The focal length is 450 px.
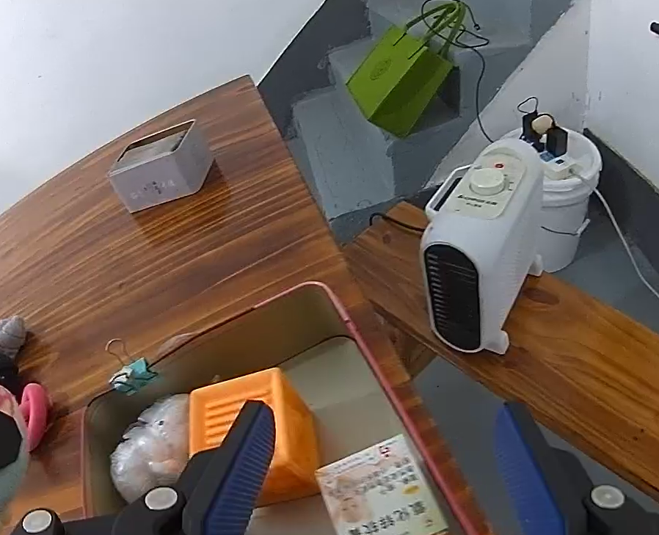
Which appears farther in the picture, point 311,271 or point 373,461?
point 311,271

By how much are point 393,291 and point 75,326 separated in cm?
47.8

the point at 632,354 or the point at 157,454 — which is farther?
the point at 632,354

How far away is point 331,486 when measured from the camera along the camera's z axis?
0.181 m

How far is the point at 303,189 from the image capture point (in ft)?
1.425

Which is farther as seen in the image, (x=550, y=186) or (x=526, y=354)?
(x=550, y=186)

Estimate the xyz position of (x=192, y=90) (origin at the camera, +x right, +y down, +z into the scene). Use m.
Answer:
(-0.614, -0.774, 1.813)

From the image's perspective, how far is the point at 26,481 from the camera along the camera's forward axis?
28.6 centimetres

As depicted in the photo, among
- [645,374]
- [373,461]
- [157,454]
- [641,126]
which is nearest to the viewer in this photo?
[373,461]

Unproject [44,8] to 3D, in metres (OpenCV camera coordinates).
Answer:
(-1.227, -1.087, 1.376)

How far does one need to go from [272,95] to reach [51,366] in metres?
1.765

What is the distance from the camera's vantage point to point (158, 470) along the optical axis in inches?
8.97

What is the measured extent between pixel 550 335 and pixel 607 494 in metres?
0.575

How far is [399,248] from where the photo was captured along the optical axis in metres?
0.774

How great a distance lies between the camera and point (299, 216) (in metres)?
0.405

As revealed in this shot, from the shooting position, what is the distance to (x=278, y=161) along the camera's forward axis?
0.490 metres

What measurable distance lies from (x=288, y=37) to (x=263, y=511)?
1.894 metres

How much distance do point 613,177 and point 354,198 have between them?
2.593 ft

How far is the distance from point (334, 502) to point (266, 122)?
1.650 ft

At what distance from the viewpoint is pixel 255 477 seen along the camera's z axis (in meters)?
0.097

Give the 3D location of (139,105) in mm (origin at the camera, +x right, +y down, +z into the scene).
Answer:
(-861, -722, 1795)

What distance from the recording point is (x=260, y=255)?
38.3 cm

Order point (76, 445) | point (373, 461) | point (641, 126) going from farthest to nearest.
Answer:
point (641, 126)
point (76, 445)
point (373, 461)
